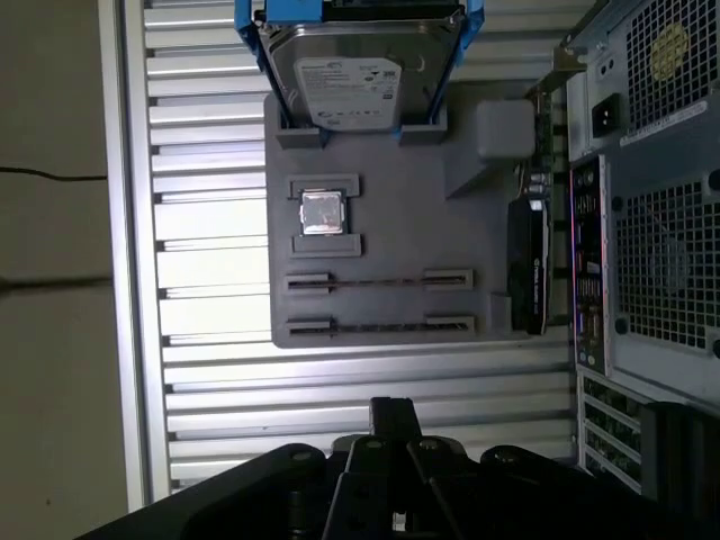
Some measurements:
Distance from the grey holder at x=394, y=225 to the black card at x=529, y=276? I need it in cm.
11.4 centimetres
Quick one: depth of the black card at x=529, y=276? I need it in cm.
29.2 centimetres
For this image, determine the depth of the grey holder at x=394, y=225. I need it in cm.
35.9 centimetres
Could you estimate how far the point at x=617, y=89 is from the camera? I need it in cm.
31.3 centimetres
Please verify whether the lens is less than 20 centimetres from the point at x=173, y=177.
No
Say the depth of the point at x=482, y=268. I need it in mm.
359 millimetres
